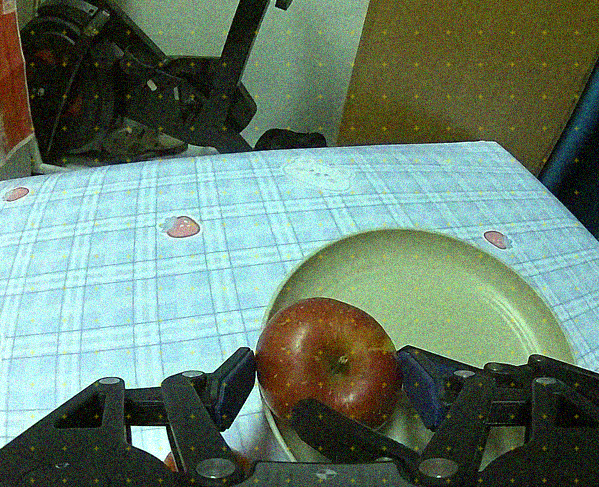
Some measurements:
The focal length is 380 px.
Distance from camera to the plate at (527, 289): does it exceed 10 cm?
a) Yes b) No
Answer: a
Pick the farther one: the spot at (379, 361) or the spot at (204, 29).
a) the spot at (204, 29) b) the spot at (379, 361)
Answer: a
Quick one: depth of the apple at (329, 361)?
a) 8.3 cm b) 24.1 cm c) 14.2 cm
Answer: c
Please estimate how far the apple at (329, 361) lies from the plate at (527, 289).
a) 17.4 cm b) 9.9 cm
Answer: a
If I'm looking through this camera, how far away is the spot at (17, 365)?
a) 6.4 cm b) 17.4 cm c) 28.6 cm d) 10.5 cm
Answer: b
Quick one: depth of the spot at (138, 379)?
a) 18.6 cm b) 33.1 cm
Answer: a
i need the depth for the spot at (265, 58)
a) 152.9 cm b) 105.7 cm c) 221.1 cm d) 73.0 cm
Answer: b
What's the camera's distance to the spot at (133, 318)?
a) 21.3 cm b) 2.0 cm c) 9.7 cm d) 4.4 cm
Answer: a
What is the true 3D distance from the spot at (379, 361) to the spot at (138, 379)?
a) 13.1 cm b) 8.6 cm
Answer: a
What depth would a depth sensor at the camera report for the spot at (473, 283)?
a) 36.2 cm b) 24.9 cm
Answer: b
